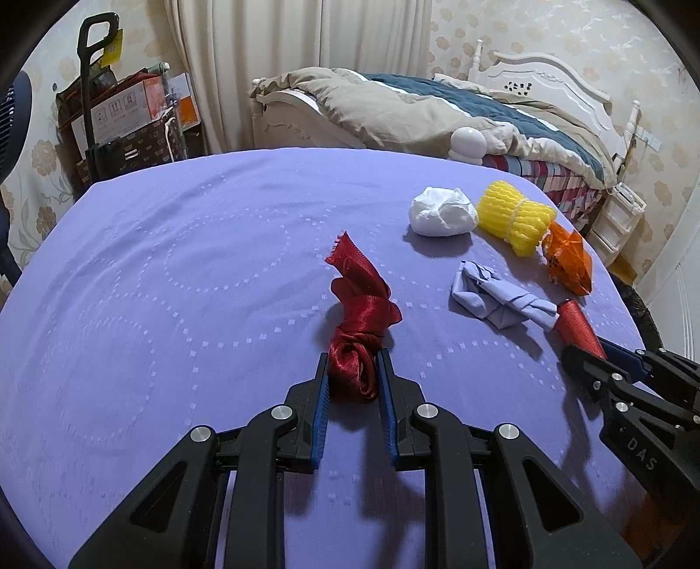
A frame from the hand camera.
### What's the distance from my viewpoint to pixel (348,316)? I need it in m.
0.119 m

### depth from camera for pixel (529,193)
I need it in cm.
29.5 cm

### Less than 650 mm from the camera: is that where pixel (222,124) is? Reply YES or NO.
NO

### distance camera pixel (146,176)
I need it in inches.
11.9 in

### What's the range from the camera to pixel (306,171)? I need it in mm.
283 mm

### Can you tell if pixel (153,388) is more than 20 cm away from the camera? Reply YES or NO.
NO

